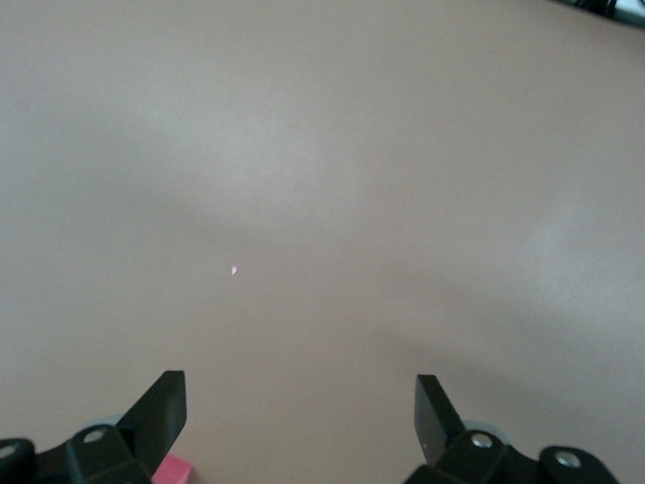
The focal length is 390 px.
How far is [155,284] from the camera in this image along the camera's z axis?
0.472m

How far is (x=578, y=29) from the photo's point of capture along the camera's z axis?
39.2 centimetres

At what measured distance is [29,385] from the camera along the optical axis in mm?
505

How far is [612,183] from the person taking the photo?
39.8 centimetres

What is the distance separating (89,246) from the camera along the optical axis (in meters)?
0.481

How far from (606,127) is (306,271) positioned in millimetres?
346

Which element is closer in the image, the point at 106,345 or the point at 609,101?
the point at 609,101

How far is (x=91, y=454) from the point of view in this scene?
97mm

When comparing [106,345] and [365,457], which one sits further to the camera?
[106,345]

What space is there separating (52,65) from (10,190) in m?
0.165

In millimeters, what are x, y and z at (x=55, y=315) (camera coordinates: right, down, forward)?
(-344, 88, 493)

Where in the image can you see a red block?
[174,472]

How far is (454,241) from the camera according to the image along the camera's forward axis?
1.387ft

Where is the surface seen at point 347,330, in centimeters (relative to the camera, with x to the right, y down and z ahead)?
(2.4, 9.5, 44.4)

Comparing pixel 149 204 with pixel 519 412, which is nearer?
pixel 519 412

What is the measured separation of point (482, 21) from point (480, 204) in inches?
7.47

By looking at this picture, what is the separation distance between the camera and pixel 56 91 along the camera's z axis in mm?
474

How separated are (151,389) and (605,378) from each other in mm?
462
